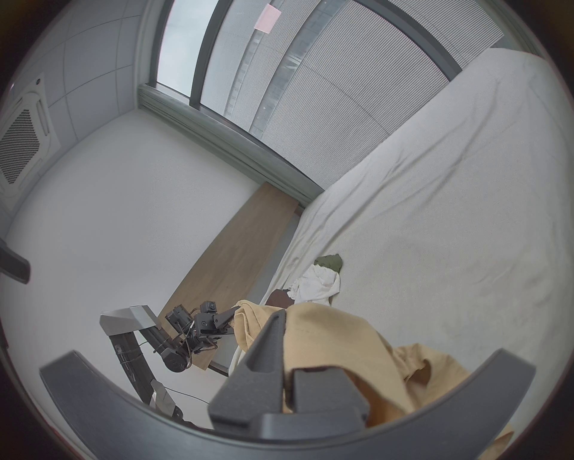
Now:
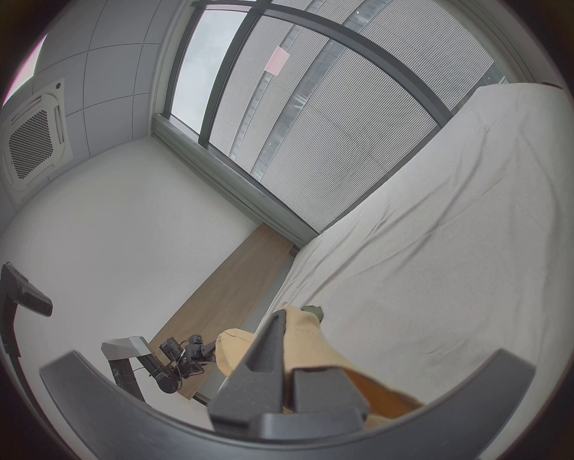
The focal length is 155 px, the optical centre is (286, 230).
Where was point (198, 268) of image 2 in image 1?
[201, 232]
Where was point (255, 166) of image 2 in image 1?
[253, 125]
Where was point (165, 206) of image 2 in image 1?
[161, 174]
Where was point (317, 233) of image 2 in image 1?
[323, 189]
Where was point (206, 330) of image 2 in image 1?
[216, 294]
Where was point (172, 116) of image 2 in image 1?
[159, 84]
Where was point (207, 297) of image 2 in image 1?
[214, 260]
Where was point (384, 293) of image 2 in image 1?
[413, 228]
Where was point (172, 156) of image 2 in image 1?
[162, 124]
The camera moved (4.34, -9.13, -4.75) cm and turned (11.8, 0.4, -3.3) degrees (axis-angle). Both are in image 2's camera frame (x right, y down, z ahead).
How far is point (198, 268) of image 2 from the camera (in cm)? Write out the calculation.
In image 1: (201, 232)
Lens distortion: too large to triangulate
Estimated depth ~ 106.5 cm
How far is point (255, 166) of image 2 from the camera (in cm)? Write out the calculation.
In image 1: (253, 125)
Lens distortion: too large to triangulate
Estimated depth ~ 143.3 cm
